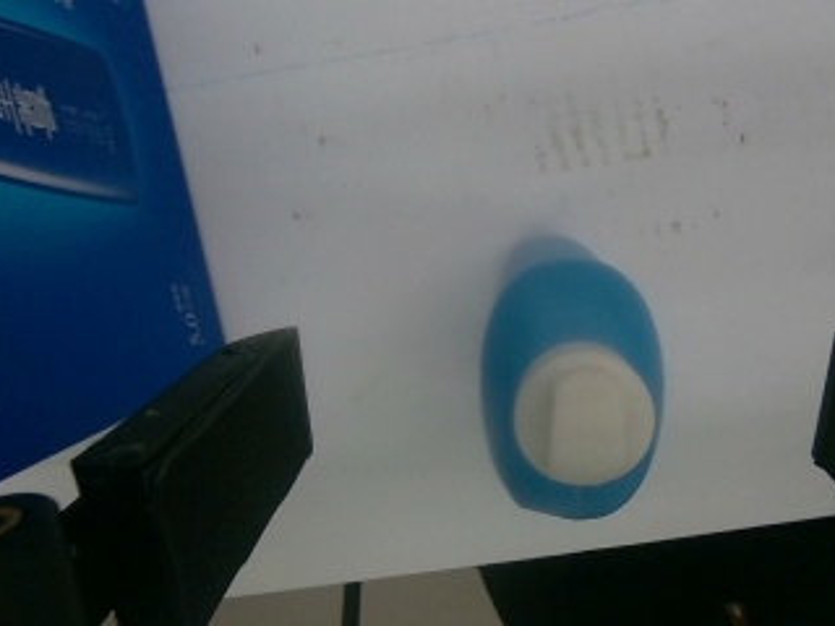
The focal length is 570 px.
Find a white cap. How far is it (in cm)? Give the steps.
Pixel: (585, 416)
Opposite edges: (531, 365), (633, 467)
Apparent size = √((633 − 531)² + (467 − 365)²) = 144 px
Real size ≈ 3.3 cm
Depth = focal length × real size ÷ apparent size = 570 × 3.3 ÷ 144 = 13.1 cm
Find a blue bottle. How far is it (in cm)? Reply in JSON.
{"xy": [570, 358], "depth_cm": 13.1}
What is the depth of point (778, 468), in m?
0.346
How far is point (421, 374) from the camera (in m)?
0.316
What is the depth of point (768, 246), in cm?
32.1
